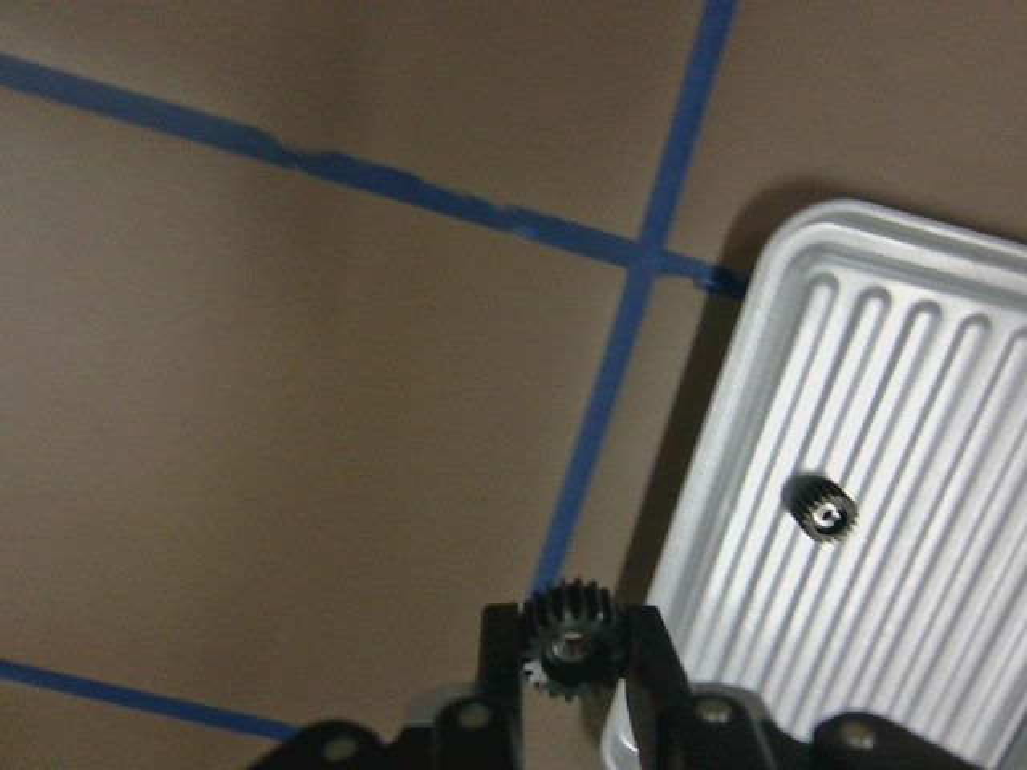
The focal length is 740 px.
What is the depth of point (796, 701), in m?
0.32
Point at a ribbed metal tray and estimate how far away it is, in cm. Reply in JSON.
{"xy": [875, 369], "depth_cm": 27.4}
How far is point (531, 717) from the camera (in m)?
0.32
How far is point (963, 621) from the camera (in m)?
0.31
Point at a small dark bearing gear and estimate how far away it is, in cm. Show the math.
Position in the image: (572, 632)
Edges: (566, 582), (577, 694)
Size in the image = √((577 - 566)² + (694 - 582)²) = 113 px
Physical size ≈ 2.1 cm
Depth = focal length × physical size / size in the image = 740 × 2.1 / 113 = 13.8 cm
